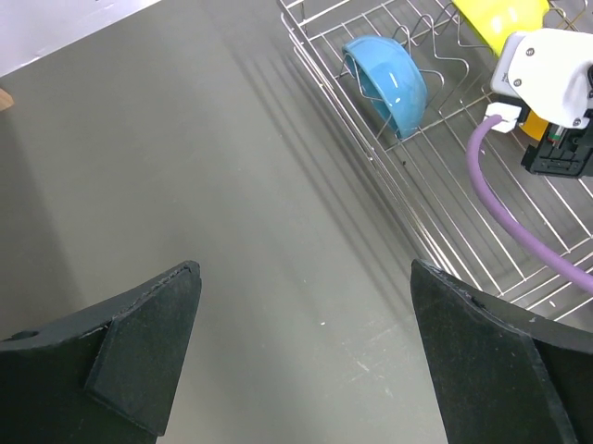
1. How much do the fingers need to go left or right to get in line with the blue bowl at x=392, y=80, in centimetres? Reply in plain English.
The left/right gap between the gripper fingers and the blue bowl at x=392, y=80 measures 8.2 centimetres to the right.
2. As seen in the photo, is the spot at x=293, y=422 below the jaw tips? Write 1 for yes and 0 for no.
1.
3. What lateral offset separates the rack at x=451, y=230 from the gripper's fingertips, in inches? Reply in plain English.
The side offset from the fingertips to the rack at x=451, y=230 works out to 6.6 inches to the right.
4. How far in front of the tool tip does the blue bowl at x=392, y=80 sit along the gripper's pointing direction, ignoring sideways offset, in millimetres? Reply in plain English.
Counting only the direction the gripper points, the blue bowl at x=392, y=80 is ahead of the jaw tips by 237 millimetres.
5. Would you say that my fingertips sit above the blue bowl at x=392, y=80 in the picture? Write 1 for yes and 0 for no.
0.
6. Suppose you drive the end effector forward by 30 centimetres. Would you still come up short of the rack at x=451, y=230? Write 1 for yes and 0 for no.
0
